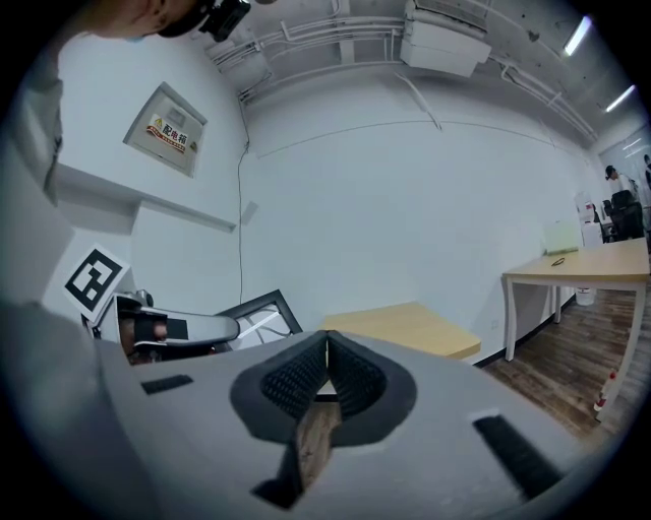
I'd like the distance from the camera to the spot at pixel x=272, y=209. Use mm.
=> 1112 millimeters
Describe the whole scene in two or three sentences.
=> A fisheye view from a gripper shows a white-walled room with pipes and lights along the ceiling. A light wooden table with white legs stands on the right over a wood-look floor, with a person in the background beyond it. On the left are a wall panel with a warning label and a black-and-white square marker.
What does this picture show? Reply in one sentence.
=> It shows a wide-angle gripper-camera view of an indoor room with white walls and pale furniture.
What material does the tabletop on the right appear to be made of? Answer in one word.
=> Wood
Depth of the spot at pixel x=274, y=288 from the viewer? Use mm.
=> 1059 millimeters
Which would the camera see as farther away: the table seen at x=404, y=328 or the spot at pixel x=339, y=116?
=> the spot at pixel x=339, y=116
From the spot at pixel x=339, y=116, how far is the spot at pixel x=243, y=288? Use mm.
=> 1678 millimeters
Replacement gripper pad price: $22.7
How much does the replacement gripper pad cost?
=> The replacement gripper pad costs $22.7.
